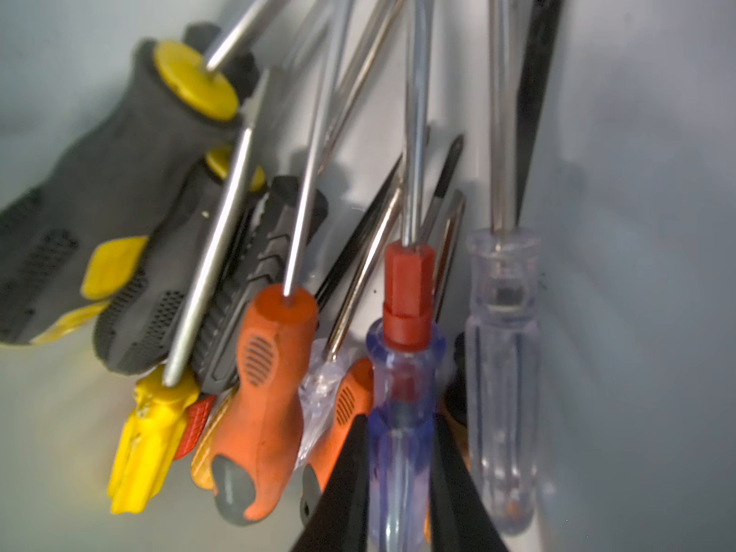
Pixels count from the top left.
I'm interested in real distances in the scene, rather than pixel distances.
The Euclidean distance from the spot at pixel (131, 273) to the spot at pixel (116, 234) measures 1.7 cm.
The spot at pixel (273, 416) appears at a camera distance of 9.1 cm.
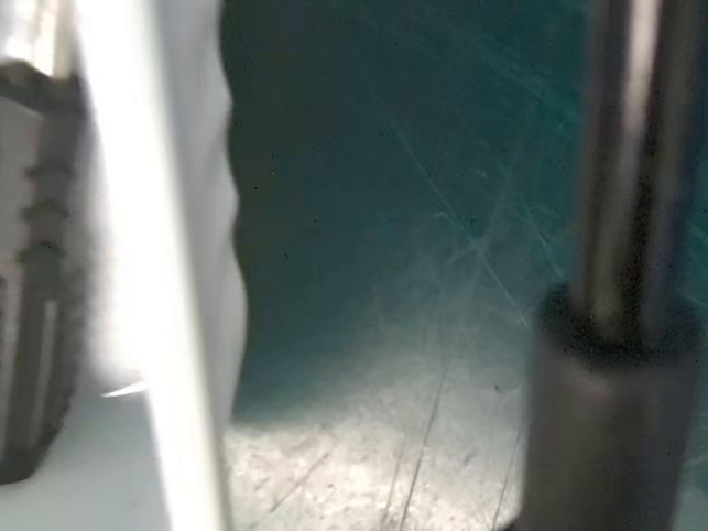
The Euclidean distance from the spot at pixel (493, 475) to the spot at pixel (410, 21) measures 8.2 cm.
The spot at pixel (290, 217) appears at a camera distance of 15.1 cm.
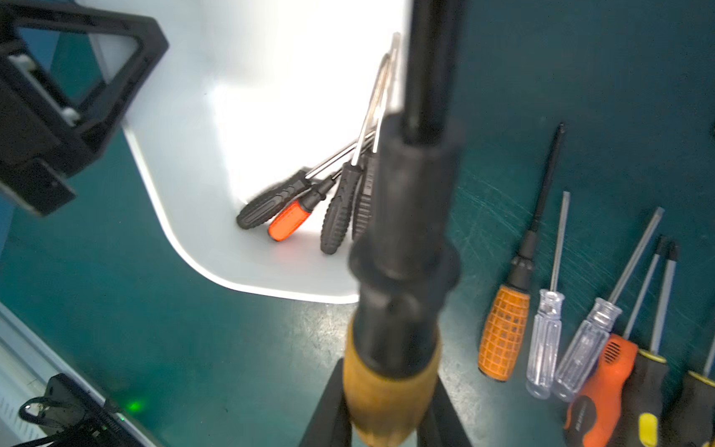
The Euclidean distance from the mat near (234, 351) to the spot at pixel (459, 335) measures 22.5 cm.
The mat near (234, 351) appears at a camera distance of 29.6 cm.
